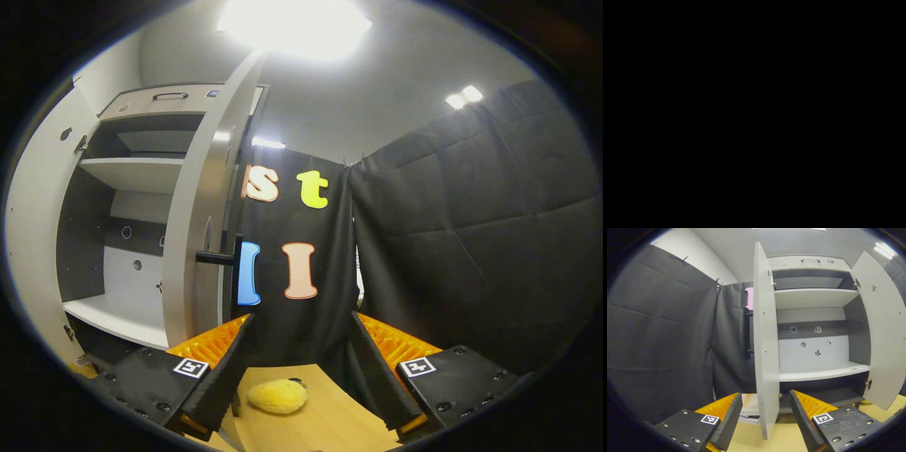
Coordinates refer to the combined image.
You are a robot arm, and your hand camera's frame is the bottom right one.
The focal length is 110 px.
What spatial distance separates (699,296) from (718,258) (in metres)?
1.839

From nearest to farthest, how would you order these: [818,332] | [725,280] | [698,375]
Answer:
1. [818,332]
2. [698,375]
3. [725,280]

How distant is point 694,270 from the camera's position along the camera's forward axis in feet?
2.792

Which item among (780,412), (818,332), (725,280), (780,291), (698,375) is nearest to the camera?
(780,412)

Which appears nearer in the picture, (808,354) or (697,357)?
(808,354)

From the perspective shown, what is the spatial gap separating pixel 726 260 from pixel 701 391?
294.5cm

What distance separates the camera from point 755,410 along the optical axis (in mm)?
509

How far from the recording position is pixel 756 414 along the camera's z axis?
501mm

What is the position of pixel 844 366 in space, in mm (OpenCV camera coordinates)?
(532, 190, 510)

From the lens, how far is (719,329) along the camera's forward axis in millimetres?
1078

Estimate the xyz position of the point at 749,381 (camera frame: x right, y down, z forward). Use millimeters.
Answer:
(-72, 427, 942)

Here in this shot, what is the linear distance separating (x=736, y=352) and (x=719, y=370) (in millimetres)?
271

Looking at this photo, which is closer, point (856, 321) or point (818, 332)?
point (856, 321)

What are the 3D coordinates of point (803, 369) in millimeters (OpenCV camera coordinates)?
(314, 230, 685)

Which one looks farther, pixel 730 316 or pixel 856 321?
pixel 730 316

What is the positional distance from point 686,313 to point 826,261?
113.6cm

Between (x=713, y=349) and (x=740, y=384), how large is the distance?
46.9 centimetres

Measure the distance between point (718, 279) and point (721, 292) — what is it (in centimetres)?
34.6

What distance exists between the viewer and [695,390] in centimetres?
73.7

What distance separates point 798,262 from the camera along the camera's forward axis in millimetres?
472

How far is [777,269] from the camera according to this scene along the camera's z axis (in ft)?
1.676

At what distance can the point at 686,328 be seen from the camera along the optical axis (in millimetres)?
794

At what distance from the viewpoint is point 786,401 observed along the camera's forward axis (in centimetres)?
51.5
